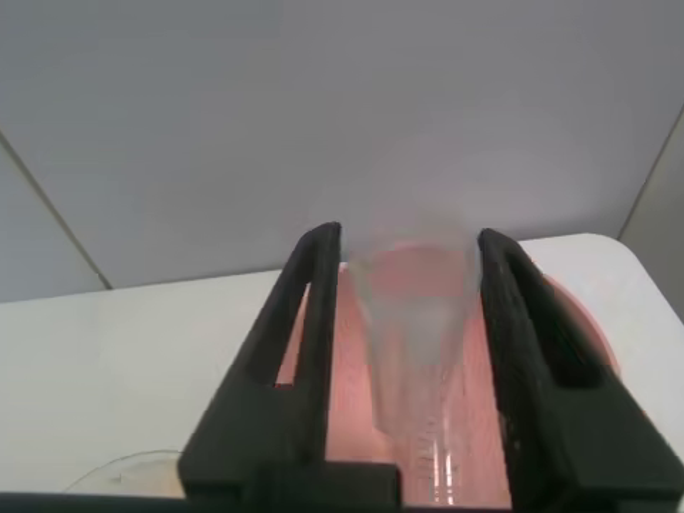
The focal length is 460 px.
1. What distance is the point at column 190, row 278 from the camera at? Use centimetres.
34.7 cm
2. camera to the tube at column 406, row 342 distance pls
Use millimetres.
249 mm
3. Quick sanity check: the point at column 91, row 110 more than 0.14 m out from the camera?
Yes
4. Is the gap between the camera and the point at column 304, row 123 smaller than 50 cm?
Yes
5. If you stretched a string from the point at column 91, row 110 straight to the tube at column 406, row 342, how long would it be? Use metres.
0.207 m
